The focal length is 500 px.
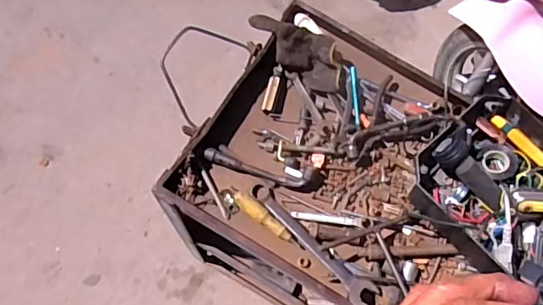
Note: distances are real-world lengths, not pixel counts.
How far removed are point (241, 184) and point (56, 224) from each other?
33.04 inches

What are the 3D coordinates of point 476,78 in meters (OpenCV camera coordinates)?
(0.551, -0.200, 1.304)

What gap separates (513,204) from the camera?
66.6cm

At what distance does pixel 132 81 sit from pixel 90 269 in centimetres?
55.1

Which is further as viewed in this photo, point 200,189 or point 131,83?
point 131,83

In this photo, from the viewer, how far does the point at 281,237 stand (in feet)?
2.376

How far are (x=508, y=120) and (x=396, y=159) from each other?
0.179m

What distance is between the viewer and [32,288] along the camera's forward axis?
1.334m

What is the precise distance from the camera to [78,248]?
1.373 meters

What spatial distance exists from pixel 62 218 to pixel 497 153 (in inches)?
44.85

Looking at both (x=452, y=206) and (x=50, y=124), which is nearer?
(x=452, y=206)

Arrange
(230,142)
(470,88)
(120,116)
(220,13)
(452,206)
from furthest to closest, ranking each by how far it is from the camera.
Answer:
(220,13) > (120,116) > (470,88) > (230,142) > (452,206)

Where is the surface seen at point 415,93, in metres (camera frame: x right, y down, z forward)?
(0.238, -0.098, 0.814)

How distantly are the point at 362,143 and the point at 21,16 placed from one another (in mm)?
1293

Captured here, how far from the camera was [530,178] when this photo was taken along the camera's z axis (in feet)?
2.291

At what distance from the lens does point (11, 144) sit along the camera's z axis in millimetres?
1482

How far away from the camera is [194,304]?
4.379 ft

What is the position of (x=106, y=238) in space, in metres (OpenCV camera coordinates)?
(-0.437, 0.230, 1.380)

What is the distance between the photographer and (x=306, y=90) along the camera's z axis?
2.660 ft

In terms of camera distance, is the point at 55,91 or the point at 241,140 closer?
the point at 241,140

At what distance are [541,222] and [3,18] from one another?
1573 mm

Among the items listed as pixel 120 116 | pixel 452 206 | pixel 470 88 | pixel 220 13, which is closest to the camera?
pixel 452 206

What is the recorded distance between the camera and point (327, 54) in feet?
2.641
